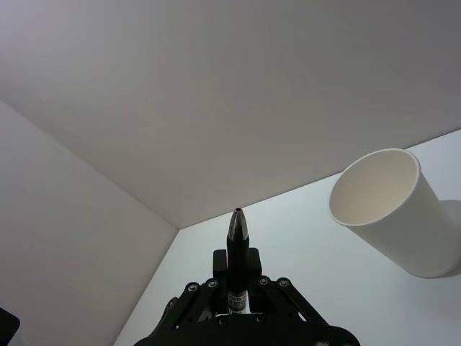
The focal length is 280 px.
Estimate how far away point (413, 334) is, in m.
0.262
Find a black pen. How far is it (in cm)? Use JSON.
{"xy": [238, 236], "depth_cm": 15.3}
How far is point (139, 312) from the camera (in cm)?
75.2
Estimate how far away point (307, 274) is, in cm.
40.7
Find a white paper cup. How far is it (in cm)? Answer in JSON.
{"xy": [383, 198], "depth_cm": 29.8}
